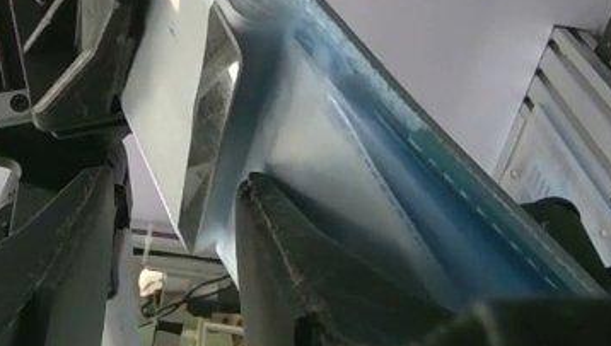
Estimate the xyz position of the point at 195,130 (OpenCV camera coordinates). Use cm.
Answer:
(-2.3, -0.9, 15.3)

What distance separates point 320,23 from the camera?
0.410ft

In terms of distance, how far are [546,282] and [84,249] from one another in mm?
62

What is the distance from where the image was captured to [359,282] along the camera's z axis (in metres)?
0.092

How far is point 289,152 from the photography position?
0.451 feet

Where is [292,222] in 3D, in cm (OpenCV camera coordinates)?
(-0.2, 0.7, 11.2)

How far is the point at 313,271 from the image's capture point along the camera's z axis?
0.094 metres

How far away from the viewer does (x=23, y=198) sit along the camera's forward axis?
33.2 cm

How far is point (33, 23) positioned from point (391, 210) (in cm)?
14.0

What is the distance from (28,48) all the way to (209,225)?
0.270ft

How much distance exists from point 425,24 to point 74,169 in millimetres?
416

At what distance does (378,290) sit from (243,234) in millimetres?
45

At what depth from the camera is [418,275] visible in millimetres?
114

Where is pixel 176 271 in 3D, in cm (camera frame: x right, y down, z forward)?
(-13.3, 10.0, 75.3)

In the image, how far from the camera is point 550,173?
658 mm

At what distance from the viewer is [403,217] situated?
0.114m

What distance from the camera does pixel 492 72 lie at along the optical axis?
0.706 m

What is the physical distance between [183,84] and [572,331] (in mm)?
125
